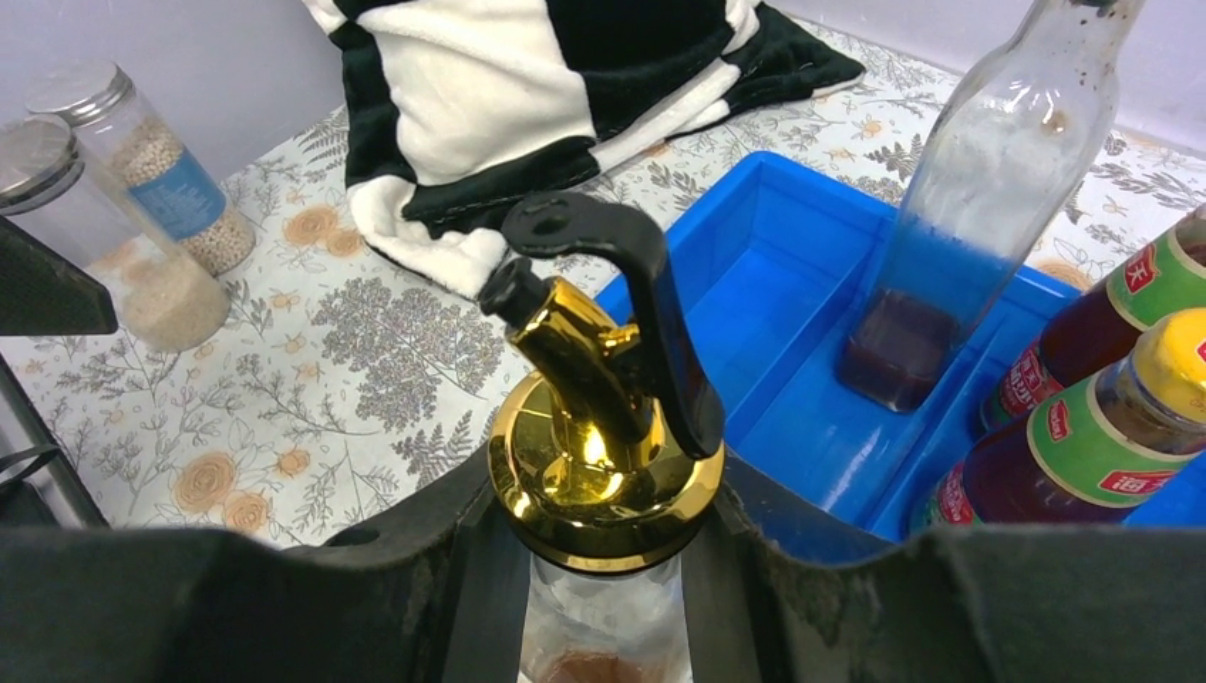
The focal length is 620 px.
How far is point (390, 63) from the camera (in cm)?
45.9
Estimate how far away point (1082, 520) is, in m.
0.215
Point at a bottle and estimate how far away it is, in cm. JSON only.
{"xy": [1018, 131], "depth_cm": 21.2}
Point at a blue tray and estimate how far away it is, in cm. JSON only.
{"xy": [777, 241], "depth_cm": 42.0}
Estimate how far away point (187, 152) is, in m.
0.430
